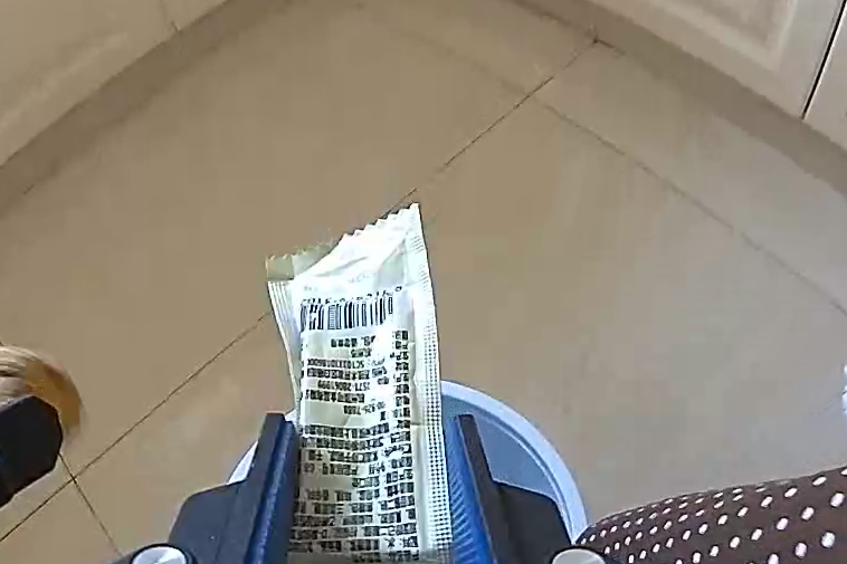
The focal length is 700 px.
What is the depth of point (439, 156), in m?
0.895
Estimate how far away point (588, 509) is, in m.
0.628
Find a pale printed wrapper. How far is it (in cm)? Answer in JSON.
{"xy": [355, 304], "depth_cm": 13.6}
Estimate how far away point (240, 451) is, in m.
0.718
